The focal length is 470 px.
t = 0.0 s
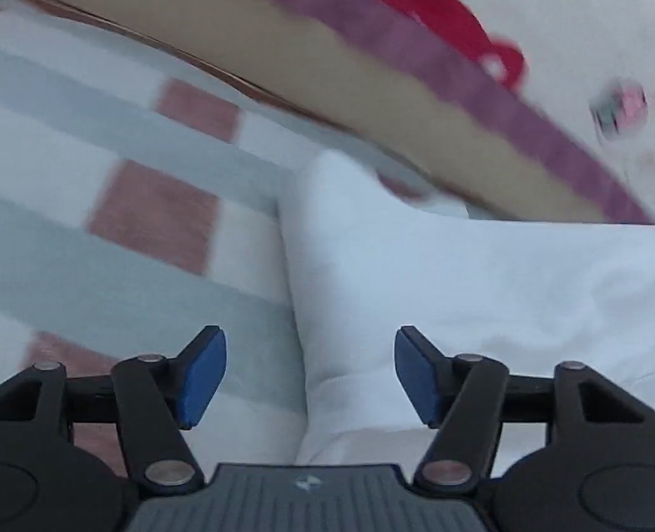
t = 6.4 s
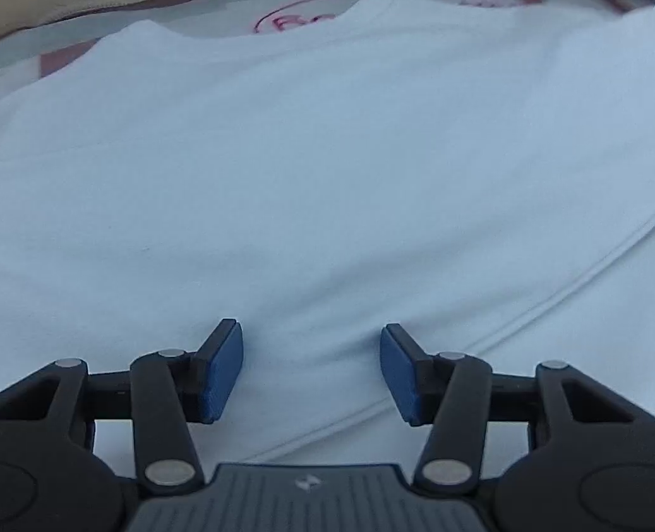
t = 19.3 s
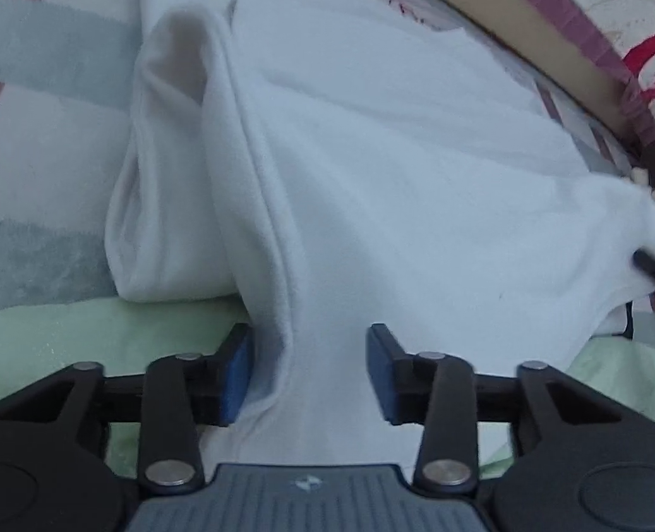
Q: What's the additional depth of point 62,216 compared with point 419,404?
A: About 6.7 cm.
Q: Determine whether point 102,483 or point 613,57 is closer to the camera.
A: I'd say point 102,483.
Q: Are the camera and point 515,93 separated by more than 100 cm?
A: no
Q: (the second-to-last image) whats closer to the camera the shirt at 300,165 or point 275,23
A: Should be the shirt at 300,165.
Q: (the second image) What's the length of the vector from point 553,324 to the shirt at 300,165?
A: About 12.5 cm.
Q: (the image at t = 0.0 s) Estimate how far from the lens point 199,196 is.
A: The depth is 28.7 cm.
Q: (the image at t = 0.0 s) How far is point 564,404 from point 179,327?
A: They're about 18.2 cm apart.
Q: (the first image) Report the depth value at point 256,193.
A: About 31.8 cm from the camera.
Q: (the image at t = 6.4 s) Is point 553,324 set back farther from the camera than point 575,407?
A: yes
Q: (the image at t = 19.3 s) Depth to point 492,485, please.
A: It's roughly 6.3 cm from the lens.
